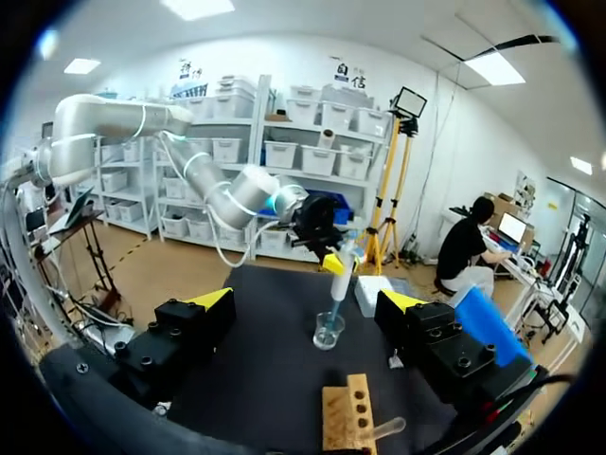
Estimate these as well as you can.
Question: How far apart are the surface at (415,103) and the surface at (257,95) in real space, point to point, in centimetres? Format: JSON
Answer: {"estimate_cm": 134}

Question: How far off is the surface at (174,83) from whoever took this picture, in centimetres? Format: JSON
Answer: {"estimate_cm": 175}

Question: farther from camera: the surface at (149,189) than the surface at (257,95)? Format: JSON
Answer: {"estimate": true}

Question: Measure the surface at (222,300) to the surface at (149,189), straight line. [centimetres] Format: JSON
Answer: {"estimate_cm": 275}

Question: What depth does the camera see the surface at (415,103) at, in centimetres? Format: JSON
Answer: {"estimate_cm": 126}

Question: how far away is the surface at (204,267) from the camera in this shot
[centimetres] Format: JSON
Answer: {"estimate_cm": 175}

